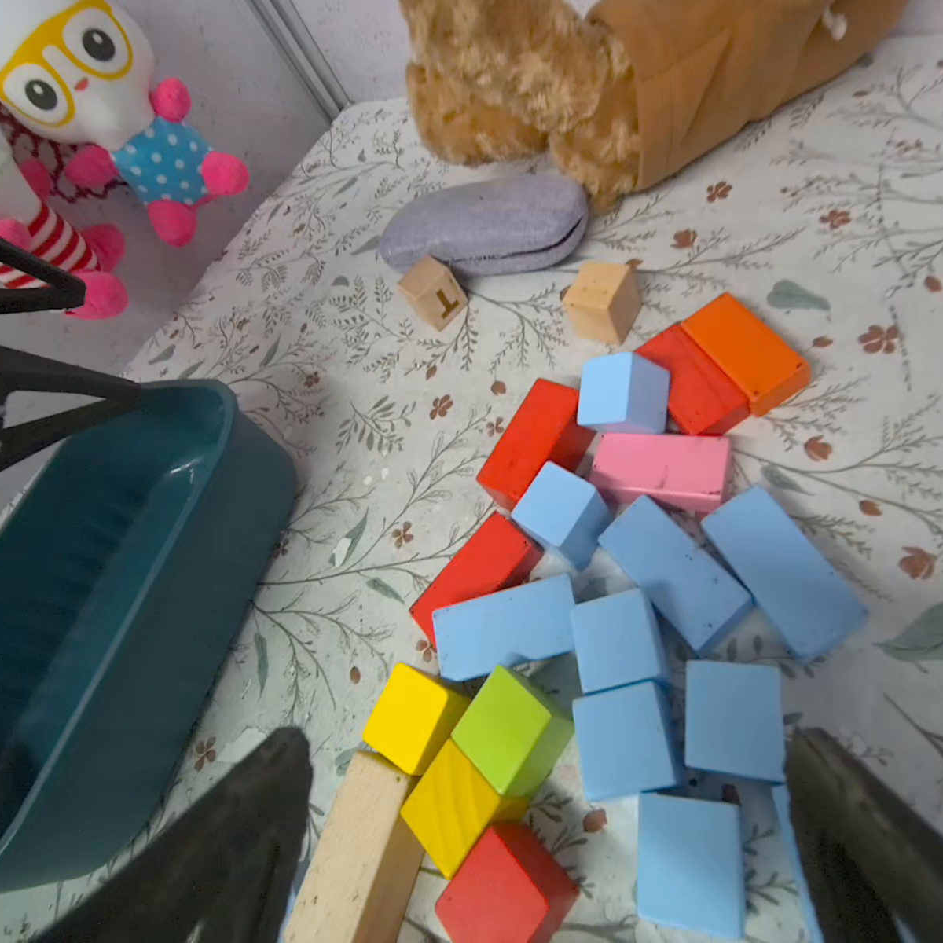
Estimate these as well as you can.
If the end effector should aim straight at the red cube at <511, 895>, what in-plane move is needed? 0.5 in left, 4.0 in down
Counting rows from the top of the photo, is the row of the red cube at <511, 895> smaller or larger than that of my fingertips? larger
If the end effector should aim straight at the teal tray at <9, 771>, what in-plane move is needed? 12.7 in left, 8.1 in down
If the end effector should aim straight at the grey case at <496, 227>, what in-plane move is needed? 1.5 in left, 2.5 in up
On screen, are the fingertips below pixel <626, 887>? no
